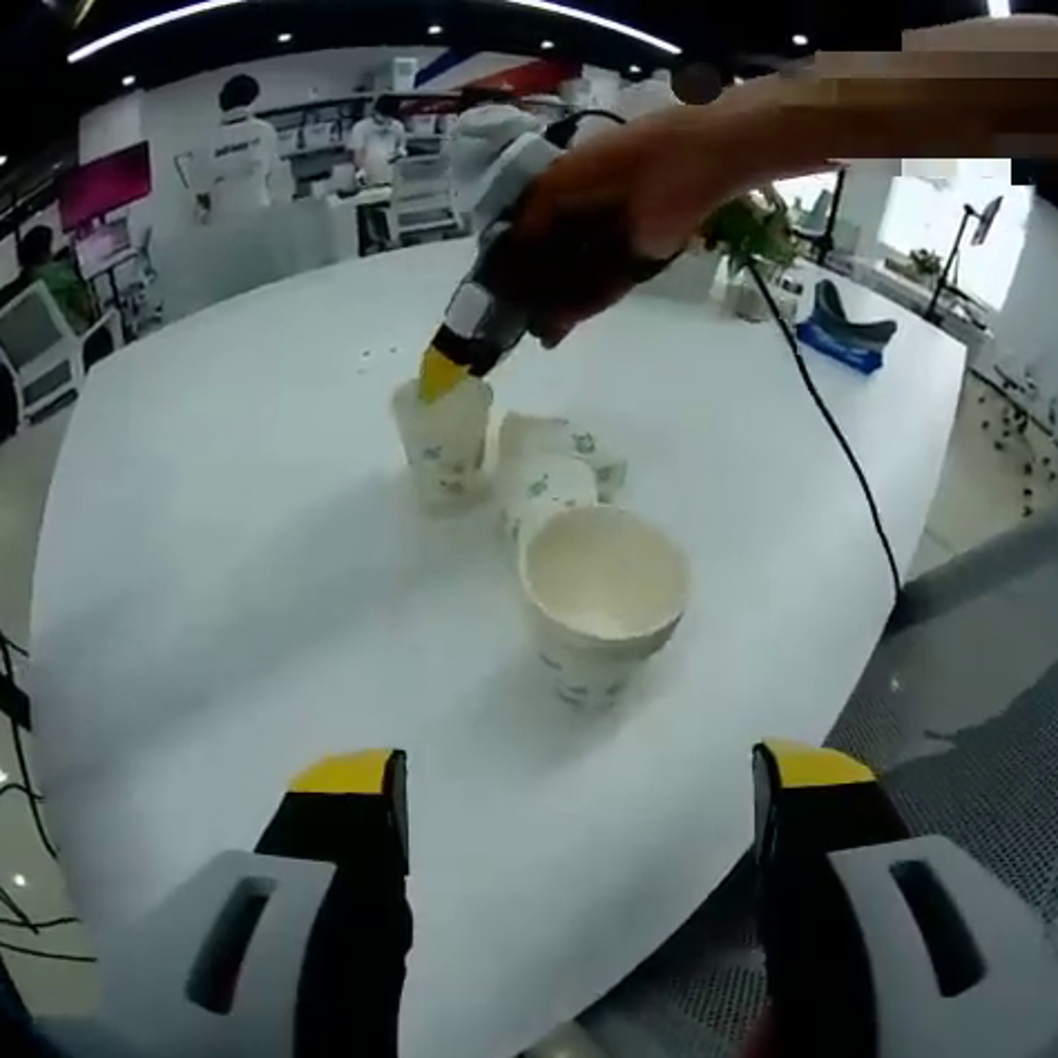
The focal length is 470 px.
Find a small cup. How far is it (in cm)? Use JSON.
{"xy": [601, 576], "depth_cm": 22.2}
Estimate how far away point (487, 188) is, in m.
0.21
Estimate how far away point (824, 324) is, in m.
0.70
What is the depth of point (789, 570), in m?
0.34
